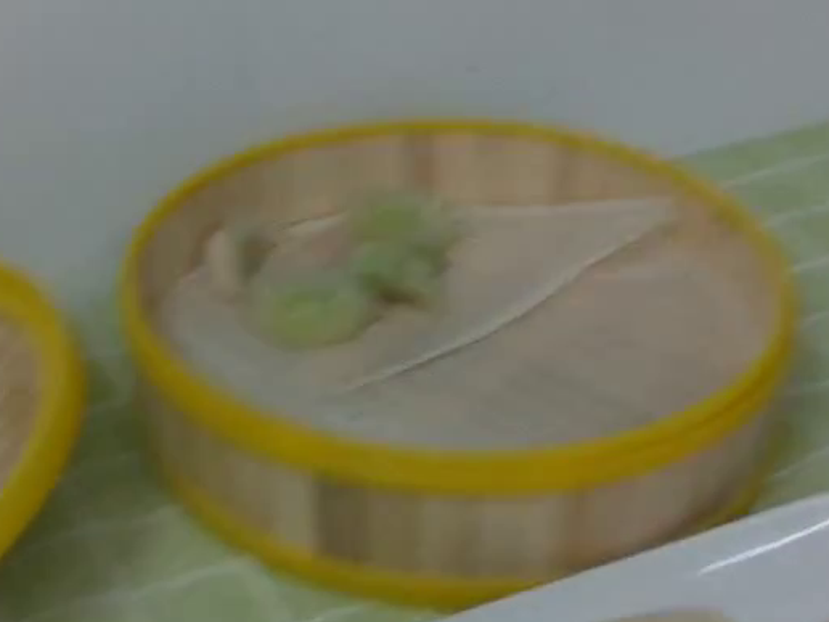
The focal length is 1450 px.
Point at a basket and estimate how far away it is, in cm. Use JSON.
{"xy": [397, 519], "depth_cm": 49.4}
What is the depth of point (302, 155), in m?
0.669
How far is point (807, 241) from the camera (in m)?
0.703
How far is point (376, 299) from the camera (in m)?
0.609
